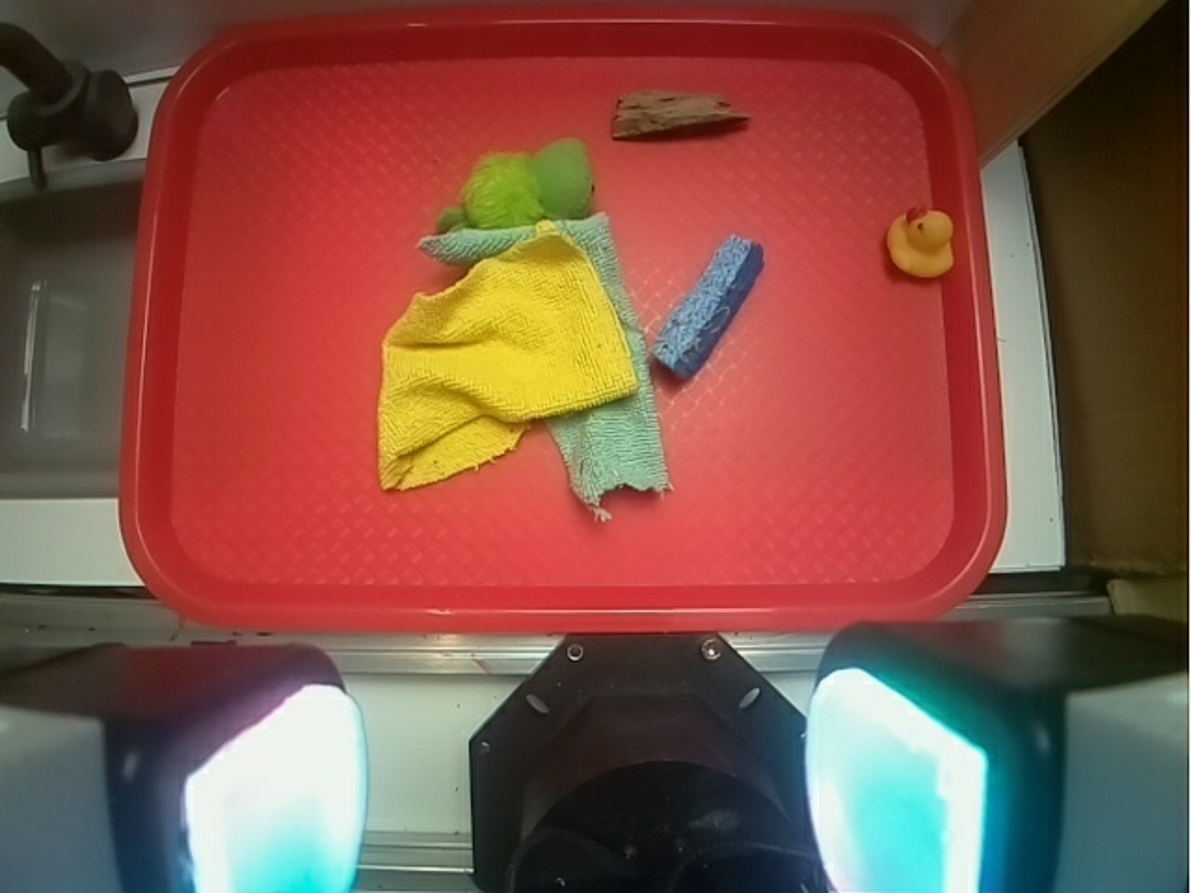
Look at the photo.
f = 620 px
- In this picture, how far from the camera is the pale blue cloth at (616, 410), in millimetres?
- 275 mm
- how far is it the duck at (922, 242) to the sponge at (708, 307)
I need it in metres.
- 0.108 m
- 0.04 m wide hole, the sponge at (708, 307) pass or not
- yes
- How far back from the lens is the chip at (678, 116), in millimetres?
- 288 mm
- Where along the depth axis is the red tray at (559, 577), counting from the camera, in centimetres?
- 27.9 cm
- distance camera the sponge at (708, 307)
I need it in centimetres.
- 26.8 cm
